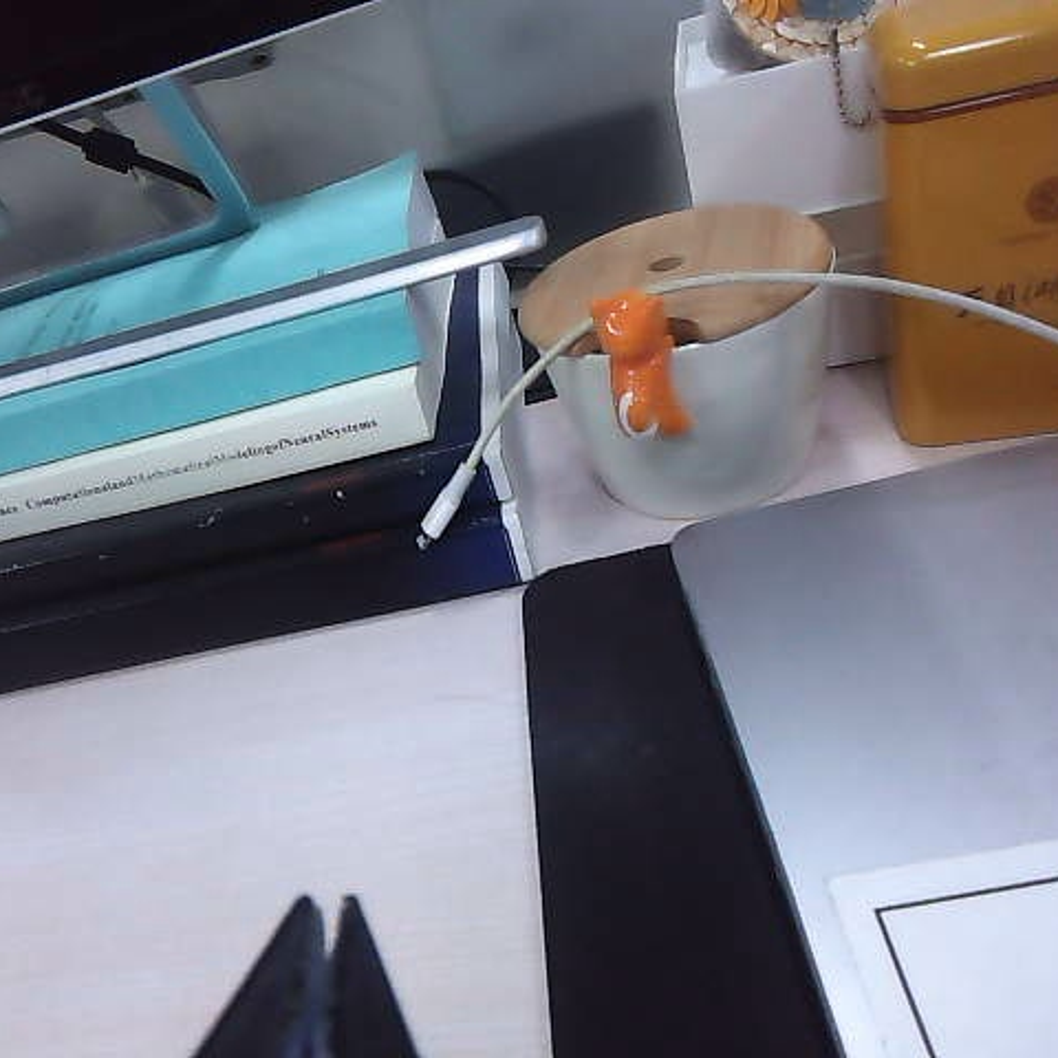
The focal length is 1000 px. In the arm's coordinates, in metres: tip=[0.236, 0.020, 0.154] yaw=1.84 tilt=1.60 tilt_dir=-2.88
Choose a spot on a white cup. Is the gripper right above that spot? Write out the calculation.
White cup: pixel (704, 375)
Where the gripper would land: below the image
Error right in the image ~ 0.076 m
Error up in the image ~ 0.235 m
Image right, in the arm's axes = (cos(yaw), sin(yaw)) = (cos(1.84), sin(1.84)) = (-0.266, 0.964)
Image up, in the arm's axes = (-sin(yaw), cos(yaw)) = (-0.964, -0.266)
Move = error right * image right + error up * image up = 0.076 * (-0.266, 0.964) + 0.235 * (-0.964, -0.266) = (-0.247, 0.011) m
Target = tip + move = (0.236, 0.020) + (-0.247, 0.011) = (-0.011, 0.031) m
Distance to move = sqrt((-0.247)**2 + 0.011**2) = 0.247 m
Lined up (within 0.02 m)? 0.247 >= 0.02, so no
